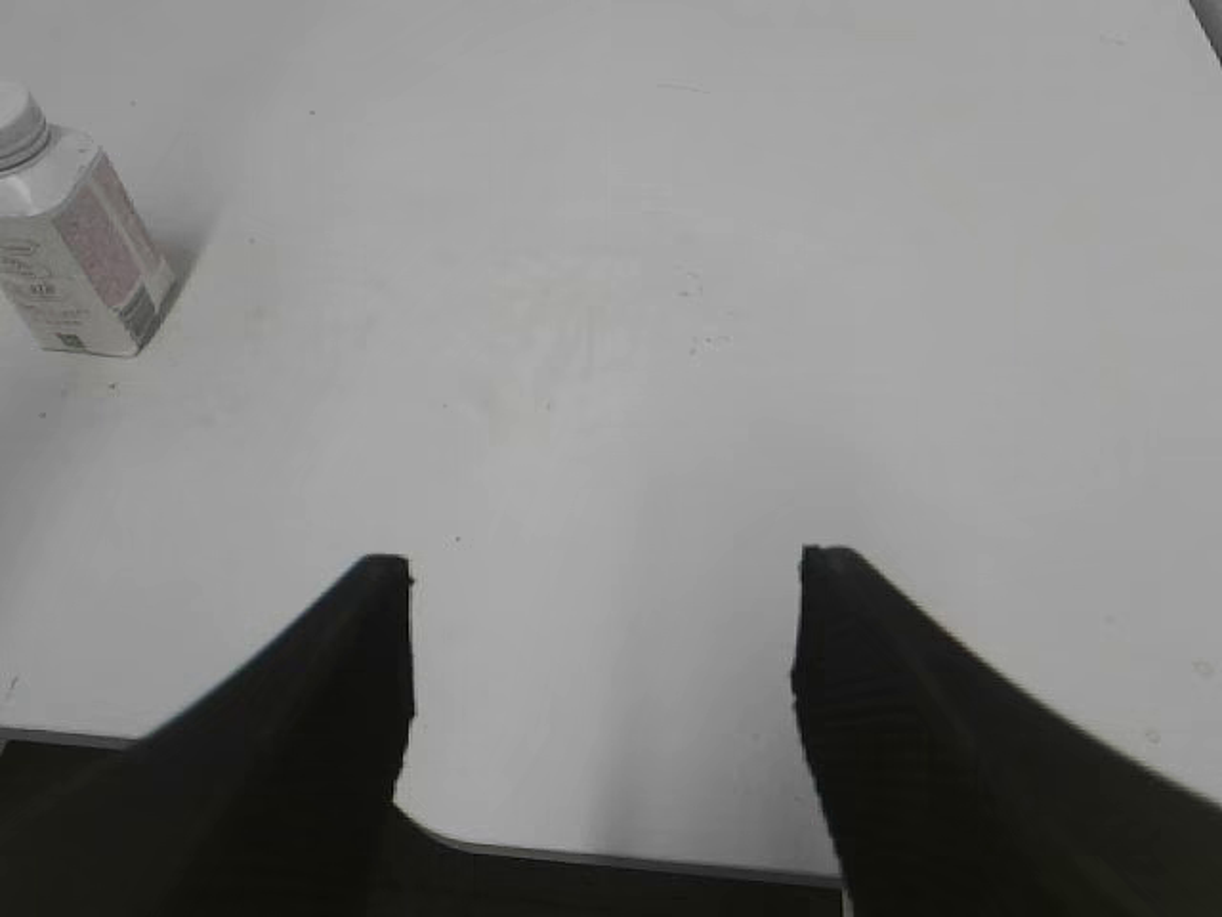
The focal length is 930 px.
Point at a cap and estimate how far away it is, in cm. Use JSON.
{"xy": [18, 127], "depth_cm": 36.2}
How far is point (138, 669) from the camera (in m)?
0.348
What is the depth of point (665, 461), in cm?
39.7
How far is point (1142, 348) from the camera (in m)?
0.426
